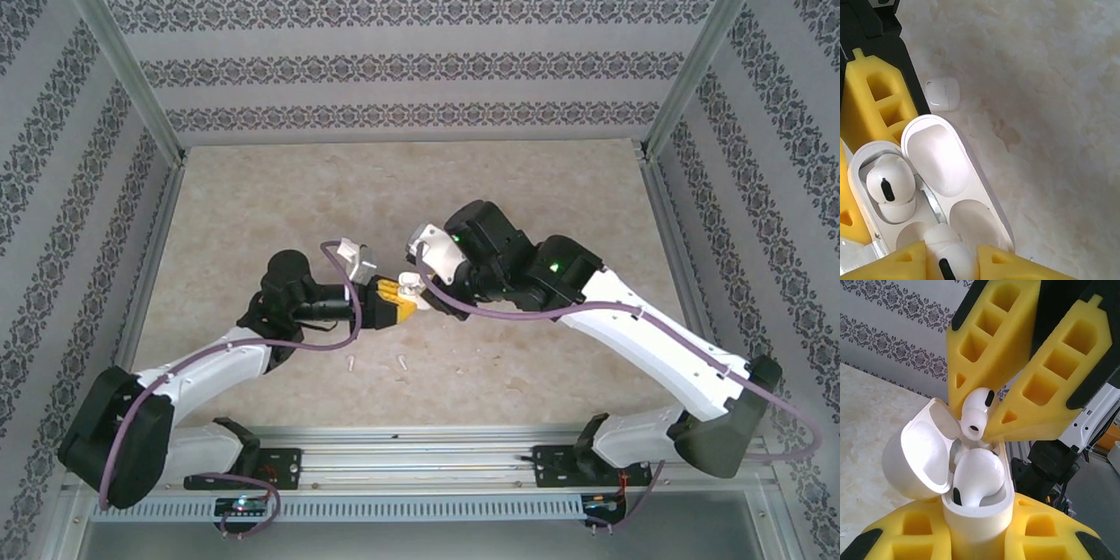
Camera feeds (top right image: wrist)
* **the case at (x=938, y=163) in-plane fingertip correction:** Left 0.5 centimetres and up 2.7 centimetres.
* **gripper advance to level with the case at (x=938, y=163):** 1.6 centimetres.
